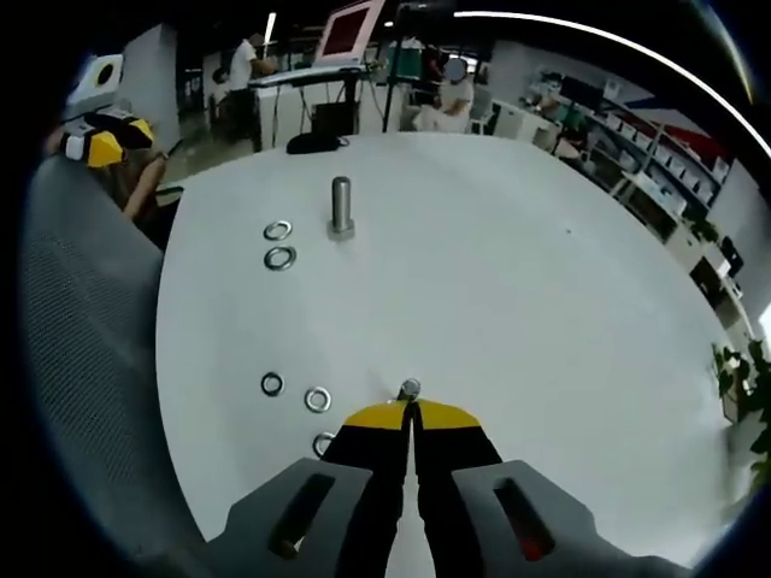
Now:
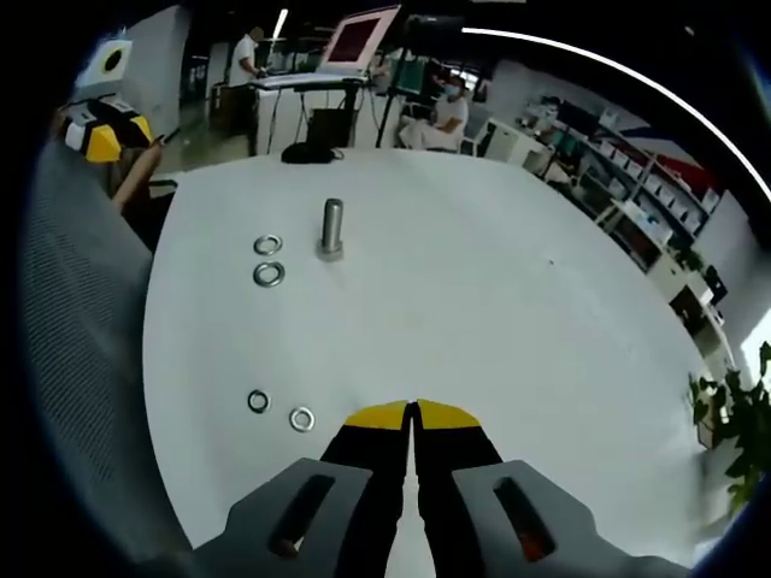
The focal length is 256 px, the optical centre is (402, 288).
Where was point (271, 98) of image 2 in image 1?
[271, 98]
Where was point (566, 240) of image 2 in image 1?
[581, 210]
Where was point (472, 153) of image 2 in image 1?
[480, 133]
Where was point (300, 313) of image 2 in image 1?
[313, 293]
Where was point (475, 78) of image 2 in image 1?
[474, 61]
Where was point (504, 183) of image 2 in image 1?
[513, 158]
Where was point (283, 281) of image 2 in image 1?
[294, 263]
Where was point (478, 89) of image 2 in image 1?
[479, 71]
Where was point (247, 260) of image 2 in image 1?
[258, 247]
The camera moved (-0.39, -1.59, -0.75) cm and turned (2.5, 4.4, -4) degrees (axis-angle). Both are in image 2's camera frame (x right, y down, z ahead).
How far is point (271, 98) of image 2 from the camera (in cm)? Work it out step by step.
Same point in image 1: (271, 98)
Lens distortion: too large to triangulate
Depth by eye ≈ 129.6 cm
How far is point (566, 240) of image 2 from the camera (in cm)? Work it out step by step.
Same point in image 1: (581, 210)
Lens distortion: too large to triangulate
Depth by eye ≈ 51.8 cm
